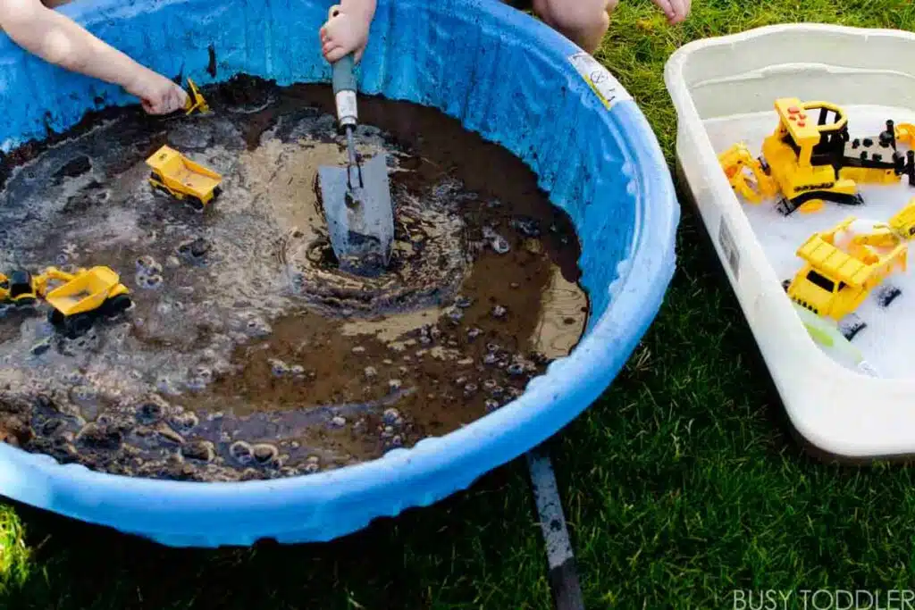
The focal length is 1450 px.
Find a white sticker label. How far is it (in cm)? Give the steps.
Pixel: (600, 79)
Opposite edges: (575, 54), (620, 101)
Span in the image = √((620 - 575)² + (101 - 54)²) = 65 px
Real span ≈ 8.4 cm
Depth = focal length × real span / span in the image = 1450 × 8.4 / 65 = 187.4 cm
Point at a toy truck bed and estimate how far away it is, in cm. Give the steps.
Pixel: (83, 292)
Opposite edges: (51, 305), (117, 275)
Span in the image = √((117 - 51)² + (305 - 275)²) = 72 px
Real span ≈ 8.9 cm
Depth = focal length × real span / span in the image = 1450 × 8.9 / 72 = 179.2 cm
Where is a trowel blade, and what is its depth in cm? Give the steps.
Pixel: (358, 216)
Opposite edges: (361, 163), (367, 274)
Span in the image = √((367 - 361)² + (274 - 163)²) = 111 px
Real span ≈ 14.5 cm
Depth = focal length × real span / span in the image = 1450 × 14.5 / 111 = 189.4 cm
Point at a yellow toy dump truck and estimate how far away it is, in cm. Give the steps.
Pixel: (83, 297)
Opposite edges: (47, 302), (129, 292)
Span in the image = √((129 - 47)² + (302 - 292)²) = 83 px
Real span ≈ 10.1 cm
Depth = focal length × real span / span in the image = 1450 × 10.1 / 83 = 176.4 cm
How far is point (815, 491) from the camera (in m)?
1.74
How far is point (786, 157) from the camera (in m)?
2.00
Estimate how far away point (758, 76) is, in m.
2.13
